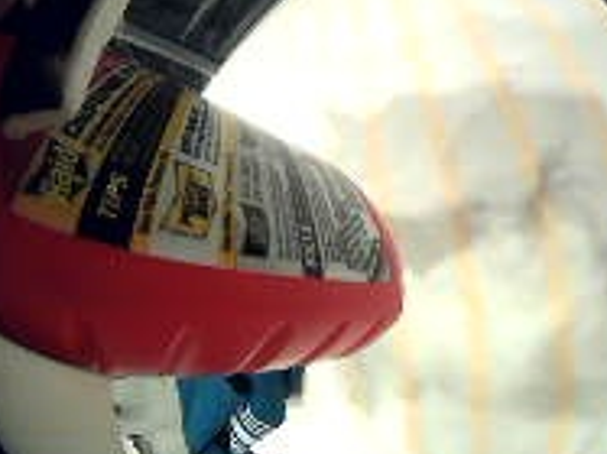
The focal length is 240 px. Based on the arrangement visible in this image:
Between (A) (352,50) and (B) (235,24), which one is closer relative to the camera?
(A) (352,50)

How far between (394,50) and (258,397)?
1.323 ft

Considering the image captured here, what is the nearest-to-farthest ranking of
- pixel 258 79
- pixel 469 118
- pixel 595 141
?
pixel 595 141
pixel 469 118
pixel 258 79

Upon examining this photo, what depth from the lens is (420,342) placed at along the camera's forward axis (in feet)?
0.578

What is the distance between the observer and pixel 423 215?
0.605 ft

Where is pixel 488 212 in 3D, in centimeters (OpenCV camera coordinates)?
(13.3, -0.9, 14.3)

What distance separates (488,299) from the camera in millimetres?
139

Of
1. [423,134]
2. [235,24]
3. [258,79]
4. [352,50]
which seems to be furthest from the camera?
[235,24]

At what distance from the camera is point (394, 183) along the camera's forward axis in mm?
209

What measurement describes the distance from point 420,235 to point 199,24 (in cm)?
336.6

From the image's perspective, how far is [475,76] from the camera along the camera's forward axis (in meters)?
0.152

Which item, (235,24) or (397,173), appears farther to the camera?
(235,24)

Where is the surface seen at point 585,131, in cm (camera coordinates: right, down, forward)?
(19.1, -6.5, 8.5)

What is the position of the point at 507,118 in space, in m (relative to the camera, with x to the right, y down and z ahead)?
(0.153, -0.084, 0.132)

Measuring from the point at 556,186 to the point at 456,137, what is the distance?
91mm

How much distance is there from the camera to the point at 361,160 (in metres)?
0.241

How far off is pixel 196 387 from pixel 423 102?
1.233ft

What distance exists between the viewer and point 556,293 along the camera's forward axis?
0.333 feet

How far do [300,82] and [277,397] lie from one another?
1.382ft

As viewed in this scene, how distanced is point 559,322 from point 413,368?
123mm

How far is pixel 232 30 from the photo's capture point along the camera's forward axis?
243.6cm

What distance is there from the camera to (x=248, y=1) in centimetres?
218.4

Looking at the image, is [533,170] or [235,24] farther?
[235,24]
